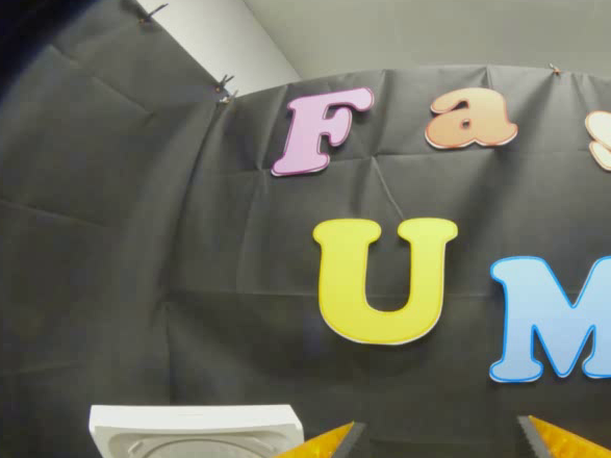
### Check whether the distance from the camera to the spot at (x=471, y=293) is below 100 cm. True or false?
true

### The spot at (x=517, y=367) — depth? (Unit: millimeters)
514 mm

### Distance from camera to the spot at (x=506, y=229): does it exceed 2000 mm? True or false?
false

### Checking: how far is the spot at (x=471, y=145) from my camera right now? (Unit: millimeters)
753 mm

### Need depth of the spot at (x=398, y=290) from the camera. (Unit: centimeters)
71.0 cm

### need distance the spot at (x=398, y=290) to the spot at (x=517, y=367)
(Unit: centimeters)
33.0 cm

